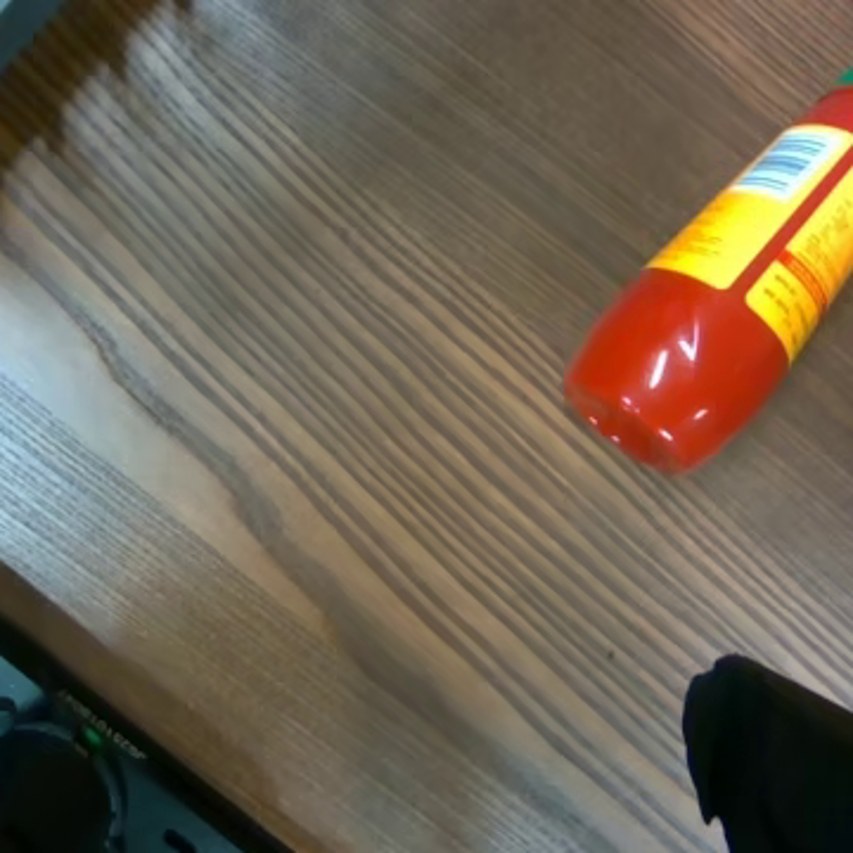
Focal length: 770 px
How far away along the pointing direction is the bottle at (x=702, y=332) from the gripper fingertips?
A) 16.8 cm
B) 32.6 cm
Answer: A) 16.8 cm
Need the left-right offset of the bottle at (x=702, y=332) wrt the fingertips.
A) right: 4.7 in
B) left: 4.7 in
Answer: A) right: 4.7 in
